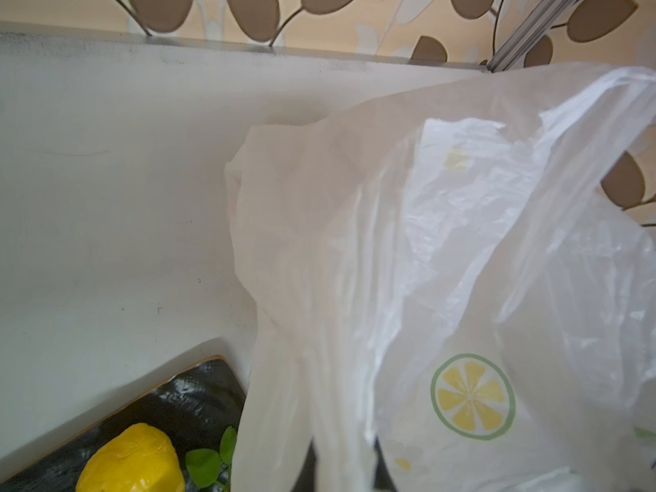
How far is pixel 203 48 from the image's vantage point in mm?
380

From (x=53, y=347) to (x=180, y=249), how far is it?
0.12 meters

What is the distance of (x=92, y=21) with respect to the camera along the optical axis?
35.4 centimetres

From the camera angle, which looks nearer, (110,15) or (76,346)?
(76,346)

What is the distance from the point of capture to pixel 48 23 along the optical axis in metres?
0.34

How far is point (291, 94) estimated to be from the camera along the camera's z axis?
1.307 ft

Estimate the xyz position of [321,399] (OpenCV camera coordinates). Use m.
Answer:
(-0.002, 0.041, 0.078)

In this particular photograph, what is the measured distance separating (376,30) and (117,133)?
41.1 centimetres

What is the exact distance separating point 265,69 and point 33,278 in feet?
1.12

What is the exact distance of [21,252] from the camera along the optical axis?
0.26 meters

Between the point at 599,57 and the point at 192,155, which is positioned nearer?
the point at 192,155

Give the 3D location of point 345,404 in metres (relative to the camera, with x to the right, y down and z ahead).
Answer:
(0.006, 0.044, 0.081)

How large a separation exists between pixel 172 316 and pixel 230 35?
1.225 feet

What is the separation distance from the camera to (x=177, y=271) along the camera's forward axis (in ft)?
0.94

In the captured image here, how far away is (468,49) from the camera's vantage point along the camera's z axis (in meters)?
0.55

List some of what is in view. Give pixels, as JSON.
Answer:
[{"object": "thin white translucent plastic bag", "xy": [464, 255]}]

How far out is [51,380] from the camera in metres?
0.24

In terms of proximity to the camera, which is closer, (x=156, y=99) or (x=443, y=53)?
(x=156, y=99)
